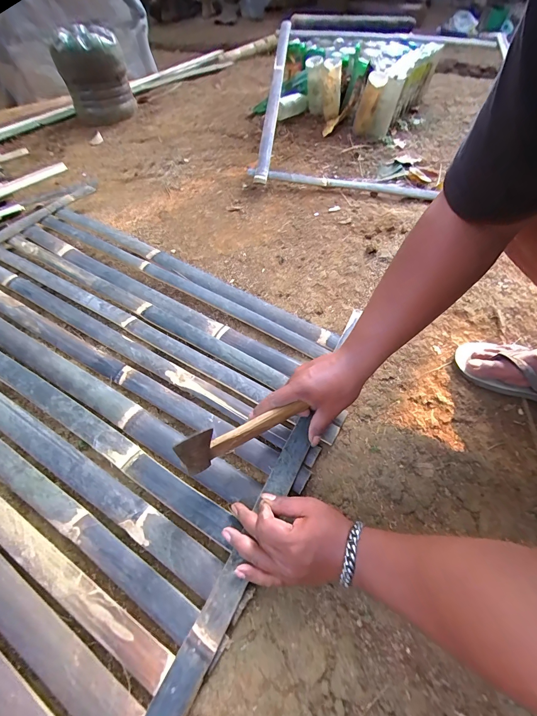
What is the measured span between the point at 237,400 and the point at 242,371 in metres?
0.056

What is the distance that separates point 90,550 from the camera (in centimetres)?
36.4

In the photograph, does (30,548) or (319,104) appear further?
(319,104)

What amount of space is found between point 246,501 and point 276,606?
0.116m

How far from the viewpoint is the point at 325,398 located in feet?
1.269

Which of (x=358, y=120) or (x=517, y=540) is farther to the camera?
(x=358, y=120)

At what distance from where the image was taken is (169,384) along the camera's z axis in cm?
51.3

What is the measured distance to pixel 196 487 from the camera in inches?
16.53

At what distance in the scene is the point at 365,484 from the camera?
42.5cm

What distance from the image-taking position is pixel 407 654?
1.089 ft

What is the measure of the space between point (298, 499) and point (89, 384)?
0.376 metres

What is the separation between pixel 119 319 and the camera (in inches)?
22.78

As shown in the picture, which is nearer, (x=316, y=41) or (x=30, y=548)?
(x=30, y=548)

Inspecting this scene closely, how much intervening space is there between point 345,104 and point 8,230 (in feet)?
3.811

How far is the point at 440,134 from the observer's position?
1.129 m

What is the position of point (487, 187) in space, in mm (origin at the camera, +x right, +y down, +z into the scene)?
(196, -152, 267)

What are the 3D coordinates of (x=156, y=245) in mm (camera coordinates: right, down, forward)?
(-279, -281, 744)

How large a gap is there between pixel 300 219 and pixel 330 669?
868 mm

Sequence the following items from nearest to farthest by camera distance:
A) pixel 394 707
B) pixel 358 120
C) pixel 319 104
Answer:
pixel 394 707 < pixel 358 120 < pixel 319 104

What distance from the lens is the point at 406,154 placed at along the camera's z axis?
3.419 feet

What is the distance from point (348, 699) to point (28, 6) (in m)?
2.091

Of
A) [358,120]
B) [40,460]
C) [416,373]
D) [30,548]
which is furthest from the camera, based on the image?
[358,120]

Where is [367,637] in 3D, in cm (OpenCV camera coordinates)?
(11.2, 31.7, 33.9)
